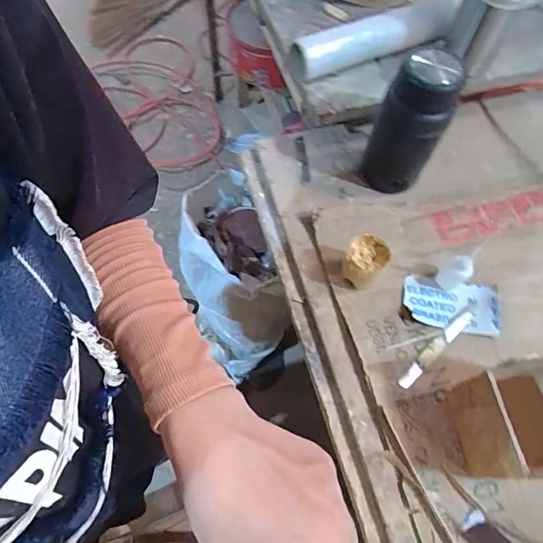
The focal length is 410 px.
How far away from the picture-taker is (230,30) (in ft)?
3.460

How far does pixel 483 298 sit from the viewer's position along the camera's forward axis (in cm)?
57.8

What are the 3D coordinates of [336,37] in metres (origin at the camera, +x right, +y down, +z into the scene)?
(0.099, -0.357, 0.628)

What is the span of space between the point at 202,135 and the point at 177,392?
5.418 ft

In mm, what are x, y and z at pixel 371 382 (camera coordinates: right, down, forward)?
(126, 141, 520)

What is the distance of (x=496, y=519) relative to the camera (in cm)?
46.1

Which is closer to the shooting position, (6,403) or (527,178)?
(6,403)

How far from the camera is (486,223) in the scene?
2.074ft

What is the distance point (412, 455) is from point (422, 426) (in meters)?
0.037

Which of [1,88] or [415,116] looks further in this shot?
[415,116]

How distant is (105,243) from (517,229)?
601mm

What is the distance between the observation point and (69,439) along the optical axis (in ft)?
0.635

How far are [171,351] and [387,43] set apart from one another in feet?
2.047

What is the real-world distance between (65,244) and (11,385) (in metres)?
0.091

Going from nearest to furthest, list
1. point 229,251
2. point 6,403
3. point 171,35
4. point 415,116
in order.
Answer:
1. point 6,403
2. point 415,116
3. point 229,251
4. point 171,35

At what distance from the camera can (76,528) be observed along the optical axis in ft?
0.809

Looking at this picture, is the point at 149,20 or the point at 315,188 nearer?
the point at 315,188

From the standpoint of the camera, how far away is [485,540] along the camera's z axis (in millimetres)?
434

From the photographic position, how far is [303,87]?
65.2cm

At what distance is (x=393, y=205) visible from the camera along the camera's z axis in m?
0.641

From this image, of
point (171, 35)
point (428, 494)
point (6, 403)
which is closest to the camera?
point (6, 403)

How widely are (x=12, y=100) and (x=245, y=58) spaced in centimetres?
104.0

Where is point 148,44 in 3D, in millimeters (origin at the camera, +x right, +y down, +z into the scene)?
(-659, -1219, 2213)
